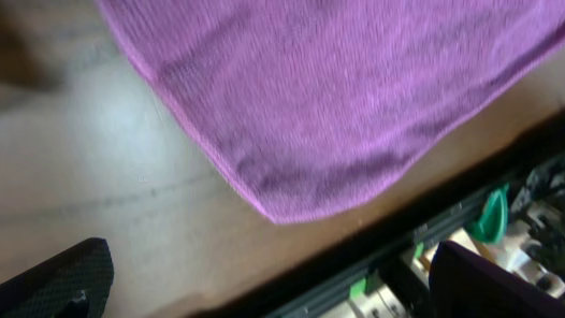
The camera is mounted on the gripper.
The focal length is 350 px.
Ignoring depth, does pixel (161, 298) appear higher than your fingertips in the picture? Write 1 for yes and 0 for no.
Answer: 0
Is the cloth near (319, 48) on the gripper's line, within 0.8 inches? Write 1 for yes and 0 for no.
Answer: 0
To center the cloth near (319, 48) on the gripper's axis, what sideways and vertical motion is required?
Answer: right by 0.9 inches, up by 1.6 inches
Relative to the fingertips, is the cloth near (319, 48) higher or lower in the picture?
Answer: higher
